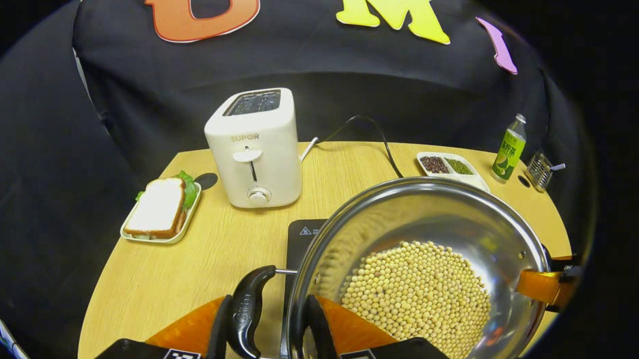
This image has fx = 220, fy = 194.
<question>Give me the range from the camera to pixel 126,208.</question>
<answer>about 46.6 cm</answer>
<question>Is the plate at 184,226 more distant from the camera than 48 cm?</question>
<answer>no</answer>
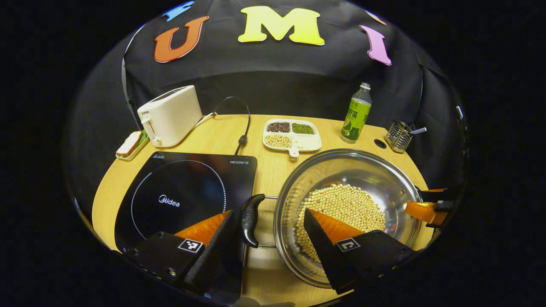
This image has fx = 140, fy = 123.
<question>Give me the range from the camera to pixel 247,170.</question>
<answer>about 21.9 cm</answer>
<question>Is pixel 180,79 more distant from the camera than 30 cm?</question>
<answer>yes</answer>
